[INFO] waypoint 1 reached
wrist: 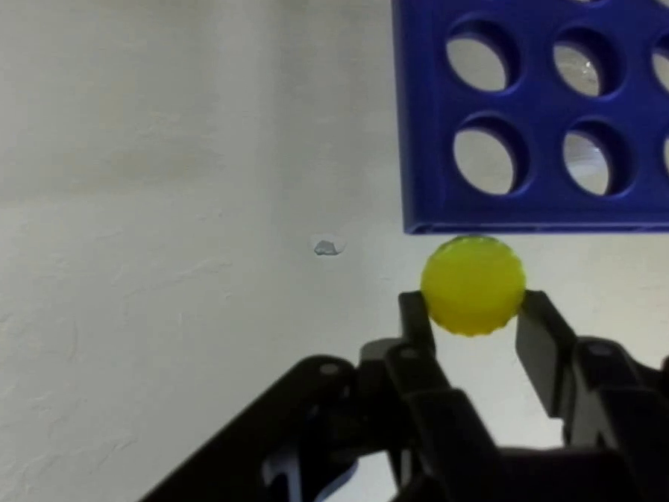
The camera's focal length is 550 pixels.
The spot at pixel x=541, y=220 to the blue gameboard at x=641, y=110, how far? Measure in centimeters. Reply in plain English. The distance is about 5.2 cm.
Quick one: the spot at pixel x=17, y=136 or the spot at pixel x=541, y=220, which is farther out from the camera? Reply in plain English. The spot at pixel x=17, y=136, it's more distant.
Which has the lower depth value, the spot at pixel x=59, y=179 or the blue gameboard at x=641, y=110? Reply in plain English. The blue gameboard at x=641, y=110 sits closer.
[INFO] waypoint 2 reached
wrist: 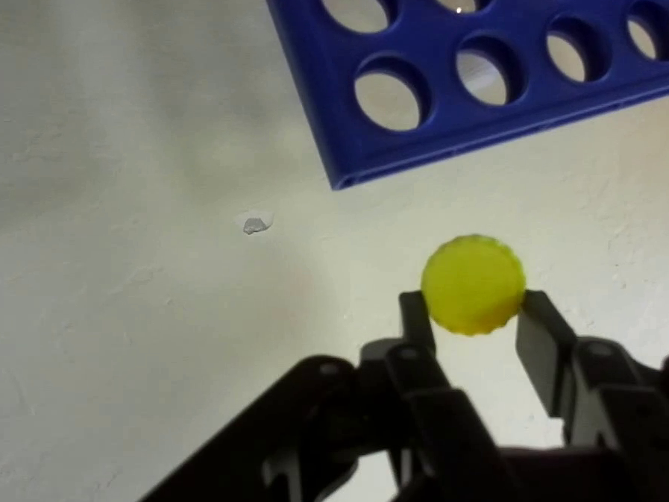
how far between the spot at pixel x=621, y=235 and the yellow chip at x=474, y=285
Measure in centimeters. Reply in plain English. 27.6 cm or so.
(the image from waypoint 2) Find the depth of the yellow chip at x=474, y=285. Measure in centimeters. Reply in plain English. Maybe 16.2 cm.
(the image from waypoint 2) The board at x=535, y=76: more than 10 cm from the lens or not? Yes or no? yes
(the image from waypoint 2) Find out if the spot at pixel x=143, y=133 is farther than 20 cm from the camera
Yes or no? yes
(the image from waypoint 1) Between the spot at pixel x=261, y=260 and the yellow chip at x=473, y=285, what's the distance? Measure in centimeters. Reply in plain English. My estimate is 16.3 cm.
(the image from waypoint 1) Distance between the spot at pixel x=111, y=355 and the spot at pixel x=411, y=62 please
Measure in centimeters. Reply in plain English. Around 21.1 cm.
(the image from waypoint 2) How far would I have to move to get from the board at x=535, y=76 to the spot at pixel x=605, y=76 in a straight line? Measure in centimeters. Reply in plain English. 2.8 cm
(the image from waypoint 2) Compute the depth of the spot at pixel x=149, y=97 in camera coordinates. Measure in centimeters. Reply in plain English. Looks like 30.3 cm.
